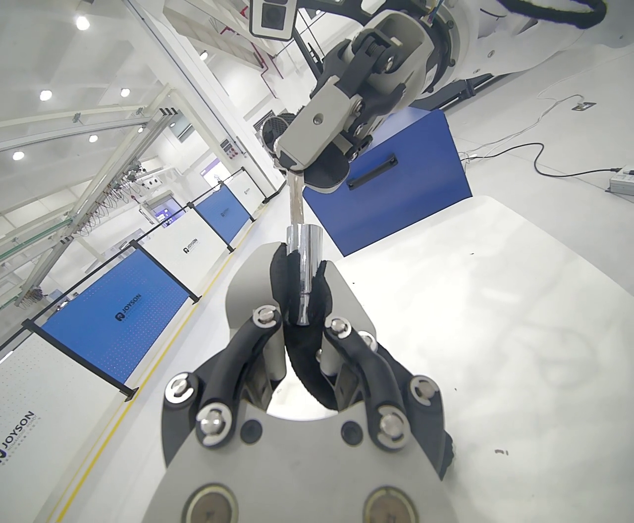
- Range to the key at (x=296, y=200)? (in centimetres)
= 13.9
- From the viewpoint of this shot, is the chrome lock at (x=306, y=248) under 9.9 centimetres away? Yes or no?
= no
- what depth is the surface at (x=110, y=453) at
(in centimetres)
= 179.8
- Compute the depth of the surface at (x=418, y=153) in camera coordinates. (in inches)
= 23.1
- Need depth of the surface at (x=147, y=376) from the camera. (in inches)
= 99.6
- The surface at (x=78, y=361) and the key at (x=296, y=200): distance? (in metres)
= 3.370
